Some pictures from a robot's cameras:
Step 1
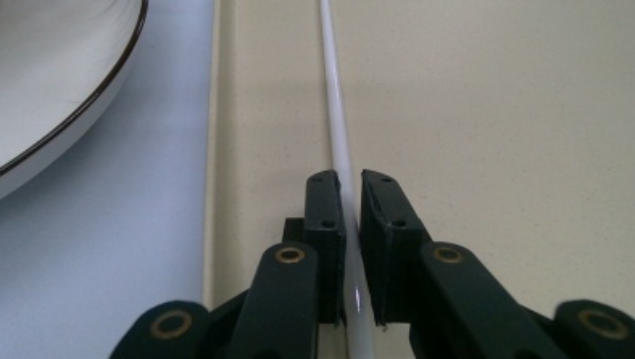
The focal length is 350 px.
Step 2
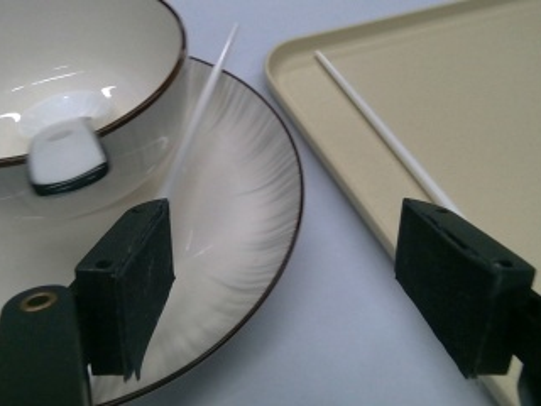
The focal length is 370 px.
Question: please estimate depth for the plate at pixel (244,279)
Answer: 14.6 cm

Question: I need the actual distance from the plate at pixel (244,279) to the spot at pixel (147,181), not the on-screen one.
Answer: 7.1 cm

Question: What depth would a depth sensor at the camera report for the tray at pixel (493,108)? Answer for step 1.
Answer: 14.7 cm

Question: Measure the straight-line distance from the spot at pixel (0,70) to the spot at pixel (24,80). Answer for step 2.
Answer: 1.0 cm

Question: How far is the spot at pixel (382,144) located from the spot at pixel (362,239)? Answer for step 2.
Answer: 6.4 cm

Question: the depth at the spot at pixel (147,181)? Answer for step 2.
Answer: 17.7 cm

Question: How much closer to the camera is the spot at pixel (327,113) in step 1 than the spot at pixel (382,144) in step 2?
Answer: 7.7 cm

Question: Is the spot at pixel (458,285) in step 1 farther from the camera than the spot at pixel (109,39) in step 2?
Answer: no

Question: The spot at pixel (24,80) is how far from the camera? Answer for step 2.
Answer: 16.3 cm

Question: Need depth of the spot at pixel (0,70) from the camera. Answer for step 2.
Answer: 15.6 cm

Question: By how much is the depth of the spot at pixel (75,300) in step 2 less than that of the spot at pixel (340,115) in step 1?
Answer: 7.1 cm

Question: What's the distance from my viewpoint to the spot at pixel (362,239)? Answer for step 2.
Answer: 17.7 cm

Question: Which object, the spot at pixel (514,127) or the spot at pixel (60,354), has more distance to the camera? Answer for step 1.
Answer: the spot at pixel (514,127)

